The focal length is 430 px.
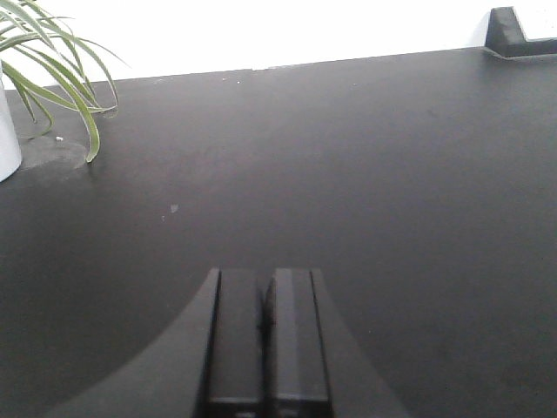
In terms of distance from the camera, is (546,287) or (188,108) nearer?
(546,287)

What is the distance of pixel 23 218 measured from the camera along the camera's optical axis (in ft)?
1.422

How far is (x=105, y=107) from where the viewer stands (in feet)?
2.316

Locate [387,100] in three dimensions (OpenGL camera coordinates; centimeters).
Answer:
(17.1, 12.8, -61.9)

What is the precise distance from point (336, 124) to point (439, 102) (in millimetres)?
151

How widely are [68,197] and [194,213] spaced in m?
0.152

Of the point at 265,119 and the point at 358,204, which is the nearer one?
the point at 358,204

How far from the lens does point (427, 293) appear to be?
0.972ft

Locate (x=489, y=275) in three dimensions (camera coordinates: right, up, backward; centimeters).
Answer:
(15.6, -6.1, -30.5)

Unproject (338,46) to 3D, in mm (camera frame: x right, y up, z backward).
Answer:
(138, 282, -852)

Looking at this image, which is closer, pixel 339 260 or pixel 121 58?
pixel 339 260

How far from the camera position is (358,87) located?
680 mm

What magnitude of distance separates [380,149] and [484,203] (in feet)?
0.453

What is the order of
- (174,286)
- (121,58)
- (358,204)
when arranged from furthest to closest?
(121,58), (358,204), (174,286)

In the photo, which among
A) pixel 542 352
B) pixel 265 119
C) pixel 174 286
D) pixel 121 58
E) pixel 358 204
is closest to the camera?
pixel 542 352

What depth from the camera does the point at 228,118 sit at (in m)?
0.624

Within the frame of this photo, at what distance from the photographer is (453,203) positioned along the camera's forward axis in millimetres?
386

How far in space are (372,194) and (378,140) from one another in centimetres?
11.9

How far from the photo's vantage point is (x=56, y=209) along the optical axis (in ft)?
1.450

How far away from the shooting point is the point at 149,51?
2.757 ft

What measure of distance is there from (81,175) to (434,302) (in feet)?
1.326

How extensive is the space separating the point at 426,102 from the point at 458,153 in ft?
0.521

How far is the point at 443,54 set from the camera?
78.4cm
